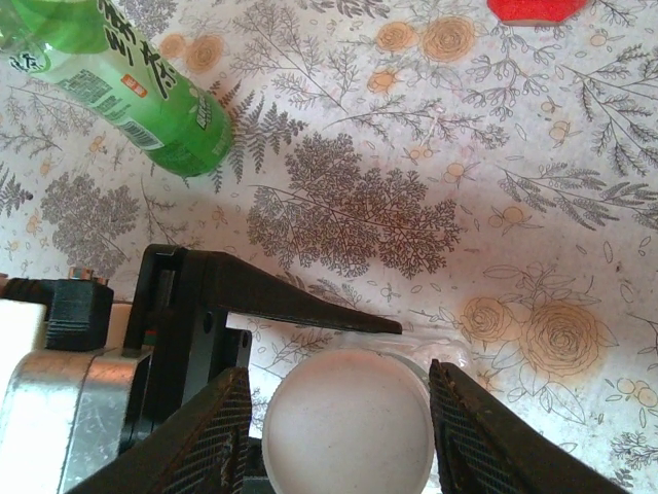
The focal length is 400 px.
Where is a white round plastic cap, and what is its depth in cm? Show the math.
Location: (348, 429)
Edge pixels: (264, 421), (431, 421)
Size in pixels = 431 - 264 = 167 px
True size ≈ 4.0 cm
Distance = focal length · true size / size in pixels = 400 · 4.0 / 167 = 9.6 cm
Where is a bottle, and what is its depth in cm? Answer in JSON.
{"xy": [78, 45], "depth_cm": 19.9}
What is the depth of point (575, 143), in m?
0.248
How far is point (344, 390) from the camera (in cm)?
9.5
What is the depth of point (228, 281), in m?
0.150
